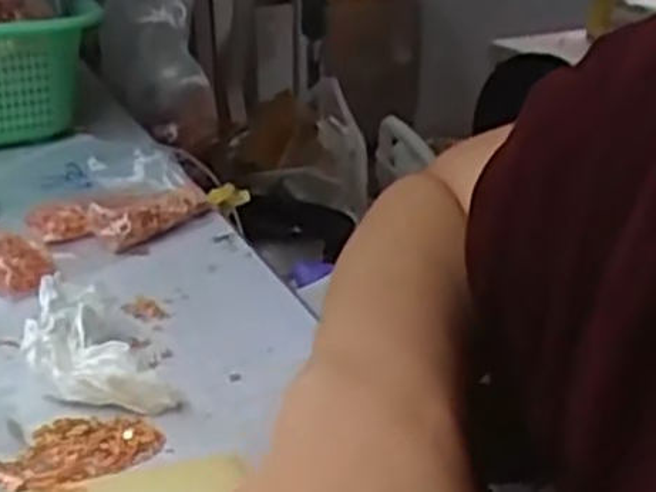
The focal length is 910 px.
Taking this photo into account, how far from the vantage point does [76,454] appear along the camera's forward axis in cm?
34.3

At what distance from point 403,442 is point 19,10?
579 mm

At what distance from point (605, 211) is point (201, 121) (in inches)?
23.47

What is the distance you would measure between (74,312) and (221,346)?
0.072m

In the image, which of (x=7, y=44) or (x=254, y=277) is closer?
(x=254, y=277)

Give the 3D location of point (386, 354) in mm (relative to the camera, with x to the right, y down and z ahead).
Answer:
(17, 32, 268)

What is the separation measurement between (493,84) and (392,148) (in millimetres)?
389

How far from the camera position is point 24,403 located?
1.249ft

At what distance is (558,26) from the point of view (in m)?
1.881

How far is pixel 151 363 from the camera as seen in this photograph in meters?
0.417

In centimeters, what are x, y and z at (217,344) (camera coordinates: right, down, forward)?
(-5.3, 4.7, 42.9)

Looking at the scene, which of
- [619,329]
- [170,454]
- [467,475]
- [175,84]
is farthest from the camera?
[175,84]

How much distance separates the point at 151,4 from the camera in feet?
2.685

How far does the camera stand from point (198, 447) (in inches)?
14.03

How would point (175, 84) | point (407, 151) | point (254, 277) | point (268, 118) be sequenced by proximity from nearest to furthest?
point (254, 277), point (175, 84), point (268, 118), point (407, 151)

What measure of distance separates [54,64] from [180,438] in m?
0.406

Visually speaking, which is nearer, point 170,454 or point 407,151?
point 170,454

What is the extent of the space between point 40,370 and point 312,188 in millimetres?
501

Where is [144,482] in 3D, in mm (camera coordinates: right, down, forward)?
(-62, 80, 305)

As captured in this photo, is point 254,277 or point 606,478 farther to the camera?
point 254,277

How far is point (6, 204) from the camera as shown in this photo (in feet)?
1.871

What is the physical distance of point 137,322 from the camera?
0.443 metres

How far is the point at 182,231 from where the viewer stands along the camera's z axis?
21.52 inches
